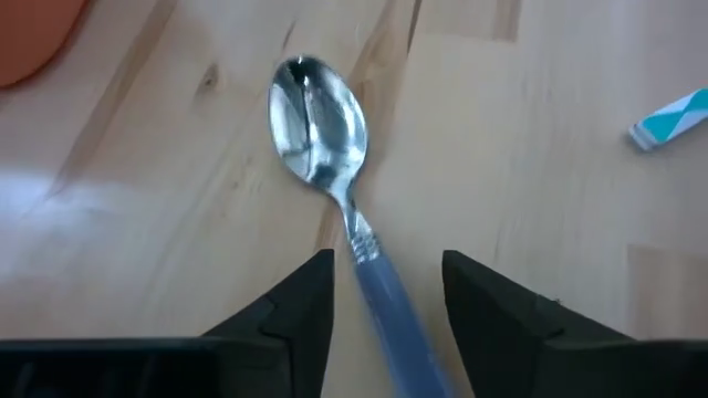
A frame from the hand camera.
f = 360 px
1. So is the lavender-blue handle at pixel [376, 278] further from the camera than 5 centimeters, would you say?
yes
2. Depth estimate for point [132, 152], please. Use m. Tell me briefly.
The depth of point [132, 152] is 0.148 meters.
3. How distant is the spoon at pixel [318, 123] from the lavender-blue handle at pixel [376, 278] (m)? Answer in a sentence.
Measured point to point, the lavender-blue handle at pixel [376, 278] and the spoon at pixel [318, 123] are 0.060 meters apart.
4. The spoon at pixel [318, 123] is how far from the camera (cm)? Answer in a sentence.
Seen from the camera, the spoon at pixel [318, 123] lies at a depth of 13.3 centimeters.
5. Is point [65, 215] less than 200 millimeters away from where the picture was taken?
yes
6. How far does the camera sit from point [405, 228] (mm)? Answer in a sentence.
Relative to the camera, point [405, 228] sits at a depth of 126 millimeters.
